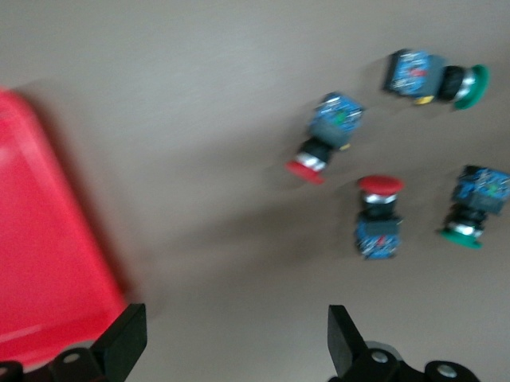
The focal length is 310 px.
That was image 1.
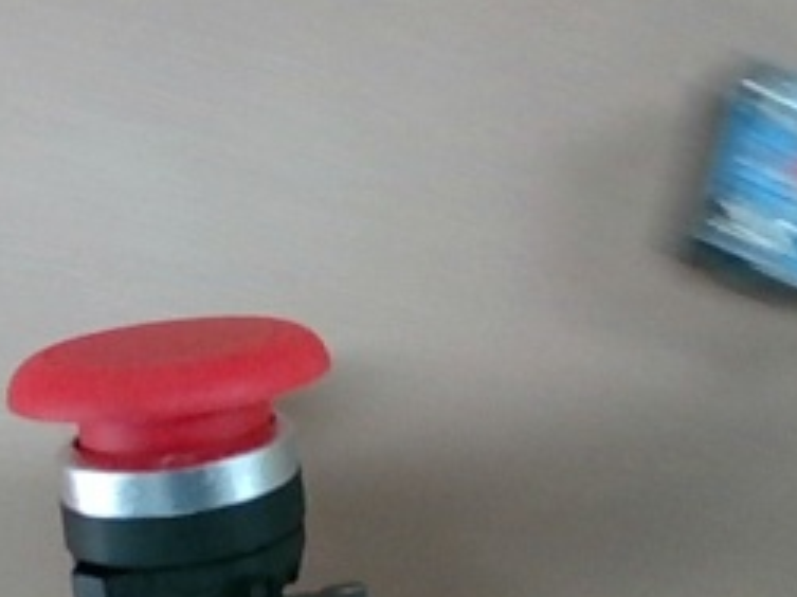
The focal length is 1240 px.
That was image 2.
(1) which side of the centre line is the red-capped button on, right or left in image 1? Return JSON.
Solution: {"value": "right"}
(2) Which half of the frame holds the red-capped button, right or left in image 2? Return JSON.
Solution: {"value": "left"}
